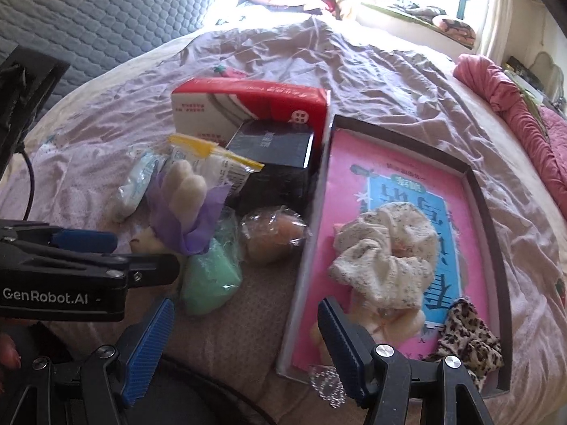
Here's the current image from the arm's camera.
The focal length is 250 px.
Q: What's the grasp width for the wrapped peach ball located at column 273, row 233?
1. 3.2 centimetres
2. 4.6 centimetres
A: 2
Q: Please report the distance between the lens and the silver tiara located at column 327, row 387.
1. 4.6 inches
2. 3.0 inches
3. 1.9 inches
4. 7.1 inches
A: 1
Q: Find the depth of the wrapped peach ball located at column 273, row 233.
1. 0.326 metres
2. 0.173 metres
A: 2
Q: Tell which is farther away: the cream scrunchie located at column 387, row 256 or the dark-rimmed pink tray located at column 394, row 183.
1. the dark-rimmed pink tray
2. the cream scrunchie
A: 1
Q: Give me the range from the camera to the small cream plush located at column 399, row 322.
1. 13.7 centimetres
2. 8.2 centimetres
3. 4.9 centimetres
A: 1
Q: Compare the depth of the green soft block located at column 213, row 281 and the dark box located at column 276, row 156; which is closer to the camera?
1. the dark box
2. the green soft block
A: 2
